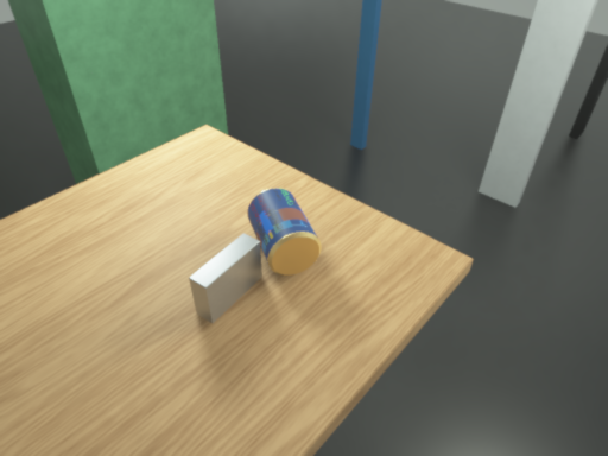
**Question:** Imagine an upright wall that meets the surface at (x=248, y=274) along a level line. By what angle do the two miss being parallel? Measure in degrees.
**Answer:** 0 deg

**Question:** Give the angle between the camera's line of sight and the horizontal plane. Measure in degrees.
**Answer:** 41 deg

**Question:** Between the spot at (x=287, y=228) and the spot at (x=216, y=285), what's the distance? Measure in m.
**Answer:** 0.116 m

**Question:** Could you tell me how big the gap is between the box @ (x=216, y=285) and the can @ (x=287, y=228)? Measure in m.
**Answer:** 0.006 m

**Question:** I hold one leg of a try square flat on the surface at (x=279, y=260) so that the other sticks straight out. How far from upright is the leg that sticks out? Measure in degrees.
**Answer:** 90 deg

